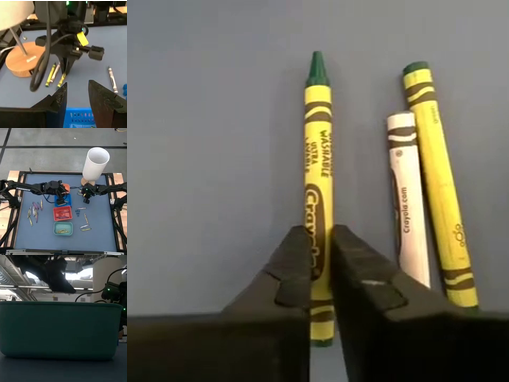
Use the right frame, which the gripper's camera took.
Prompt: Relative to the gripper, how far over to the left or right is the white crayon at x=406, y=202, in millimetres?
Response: Maybe 27 millimetres to the right.

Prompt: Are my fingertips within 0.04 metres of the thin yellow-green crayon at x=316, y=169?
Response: yes

